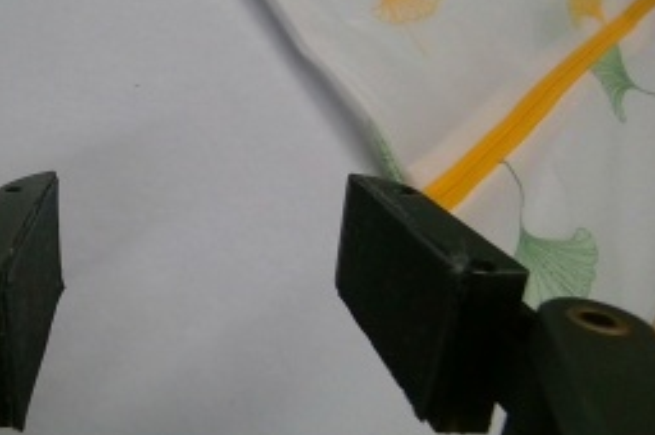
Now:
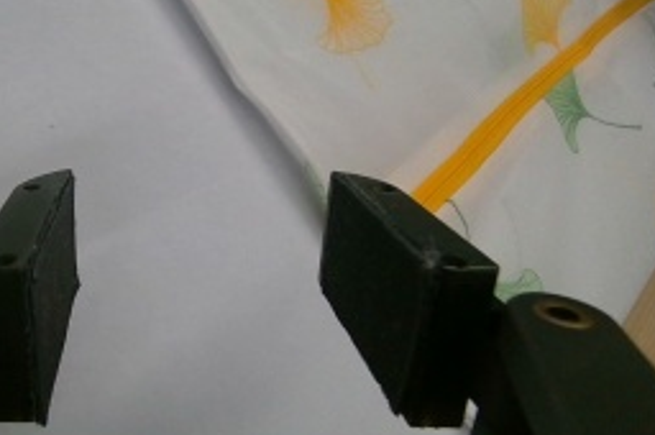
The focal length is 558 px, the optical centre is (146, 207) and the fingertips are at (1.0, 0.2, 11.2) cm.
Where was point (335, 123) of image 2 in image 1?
[394, 86]
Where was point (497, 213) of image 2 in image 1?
[549, 176]
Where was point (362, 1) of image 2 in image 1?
out of view
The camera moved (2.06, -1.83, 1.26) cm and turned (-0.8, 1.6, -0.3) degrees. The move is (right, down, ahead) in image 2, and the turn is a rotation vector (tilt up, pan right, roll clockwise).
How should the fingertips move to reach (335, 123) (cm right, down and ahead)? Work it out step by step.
Same point in image 1: (394, 86)
Lens distortion: small
Without the rotation = (394, 86) rotated by (0.8, -1.6, 0.3) degrees = (377, 81)
Parallax in x = 377 − 335 = 42 px
Pixels from centre = 377 − 146 = 231 px
Depth = (focal length × move right − pixels from centre × move ahead) / parallax = (558 × 2.06 − 231 × 1.26) / 42 = (1149.48 − 291.06) / 42 = 858.42 / 42 = 20.4 cm
Right of the camera = (x − centre x) × depth / focal length = (335 − 146) × 20.4 / 558 = 6.9 cm
Down from the camera = (y − centre y) × depth / focal length = (123 − 207) × 20.4 / 558 = -3.1 cm
From the fingertips = (right, down, depth) − fingertips = (6.9, -3.1, 20.4) − (1.0, 0.2, 11.2) = (5.9, -3.3, 9.2) cm
Is that point where the fingertips would close? no
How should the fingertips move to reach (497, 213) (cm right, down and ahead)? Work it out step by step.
Same point in image 1: (549, 176)
Lens distortion: small
Without the rotation = (549, 176) rotated by (0.8, -1.6, 0.3) degrees = (526, 171)
Parallax in y = 171 − 213 = -42 px
Pixels from centre = 171 − 207 = -36 px
Depth = (focal length × move down − pixels from centre × move ahead) / parallax = (558 × (-1.83) − (-36) × 1.26) / (-42) = (-1021.14 − (-45.36)) / (-42) = -975.78 / (-42) = 23.2 cm
Right of the camera ≈ 14.8 cm
Down from the camera ≈ 0.2 cm
From the fingertips = (right, down, depth) − fingertips = (14.8, 0.2, 23.2) − (1.0, 0.2, 11.2) = (13.8, 0.0, 12.0) cm
Is that point where the fingertips would close? no
